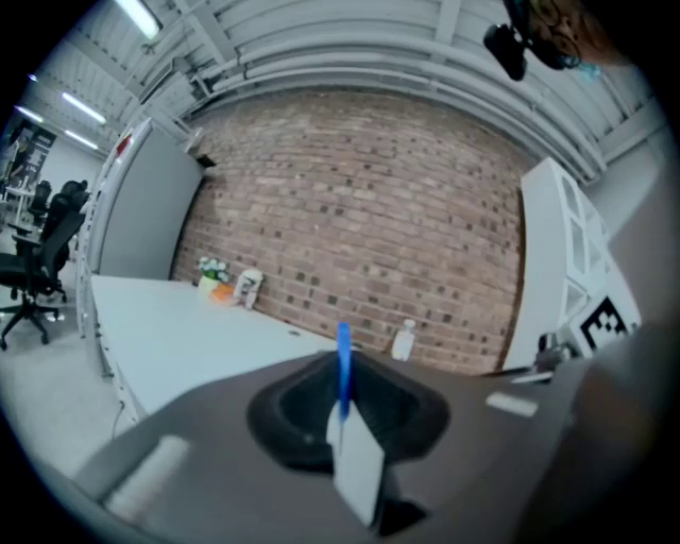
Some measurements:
- Between the surface at (466, 206) and the surface at (254, 197), how far is it? Report lengths in cm. A rough figure will do. Number only.
= 117
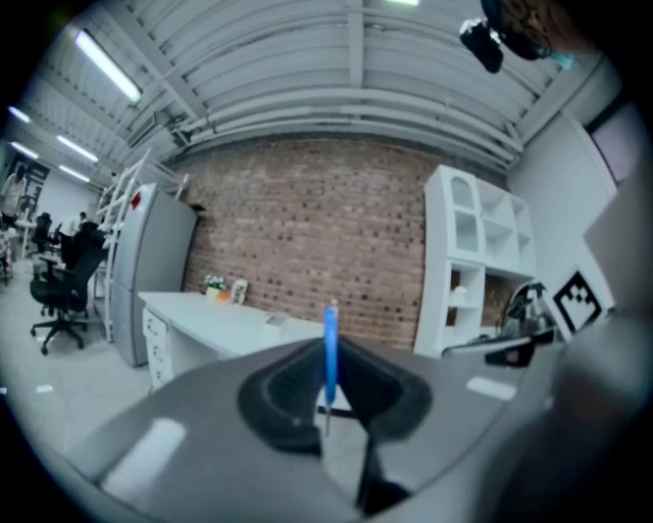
- Between the surface at (228, 306) and the surface at (275, 214), how far is it? Report lengths in cm. A rough figure will do. Number only.
= 81
